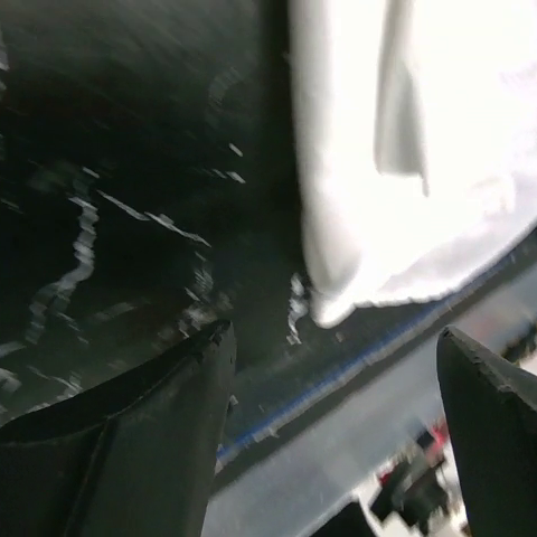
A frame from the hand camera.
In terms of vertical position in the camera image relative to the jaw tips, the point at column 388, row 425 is further down.
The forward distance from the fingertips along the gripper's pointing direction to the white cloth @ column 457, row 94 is 1.5 inches.
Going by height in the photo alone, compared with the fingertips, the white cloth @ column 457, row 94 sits higher.
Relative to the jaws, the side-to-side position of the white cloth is 1.3 inches right.
